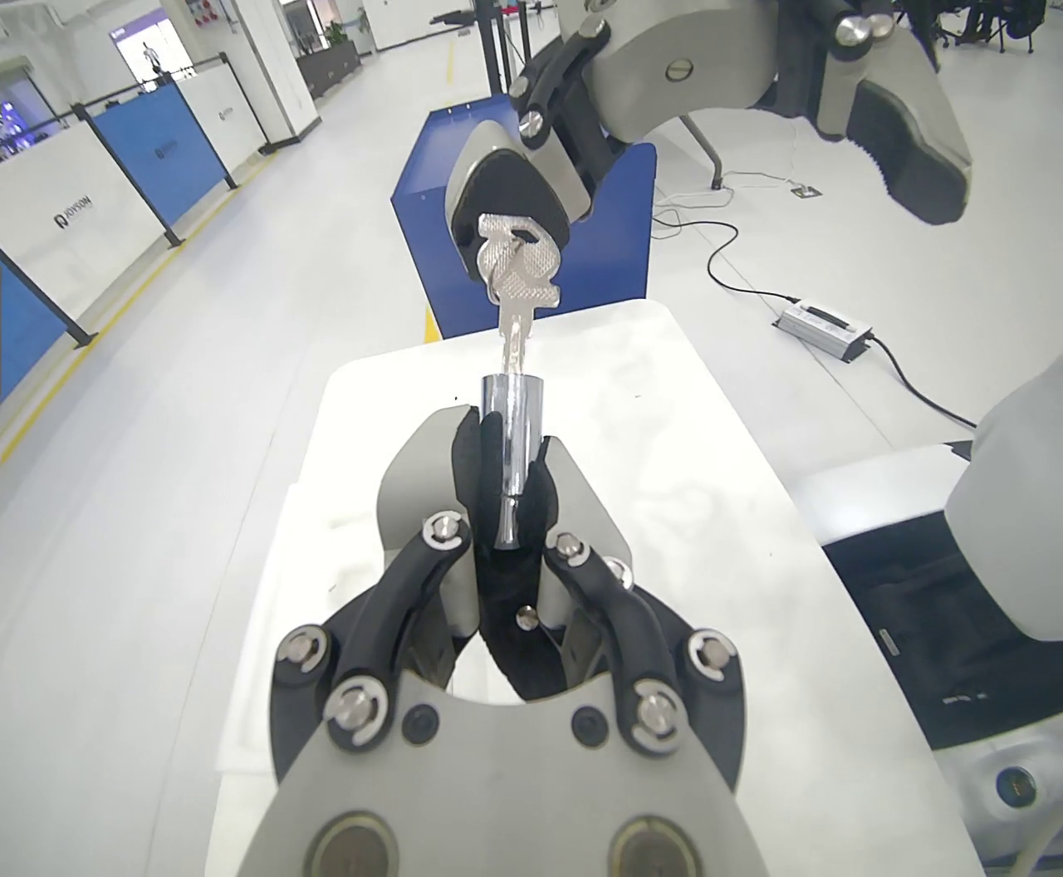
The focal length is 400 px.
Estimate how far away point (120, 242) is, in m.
2.862
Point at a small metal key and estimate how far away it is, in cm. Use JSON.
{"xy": [518, 260], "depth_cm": 13.6}
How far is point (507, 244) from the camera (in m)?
0.135
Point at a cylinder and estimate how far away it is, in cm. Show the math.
Pixel: (515, 397)
Edges: (508, 549), (512, 374)
Size in pixels = √((512 - 508)² + (549 - 374)²) = 175 px
Physical size ≈ 5.1 cm
Distance = focal length · physical size / size in pixels = 400 · 5.1 / 175 = 11.7 cm
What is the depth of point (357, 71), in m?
5.718
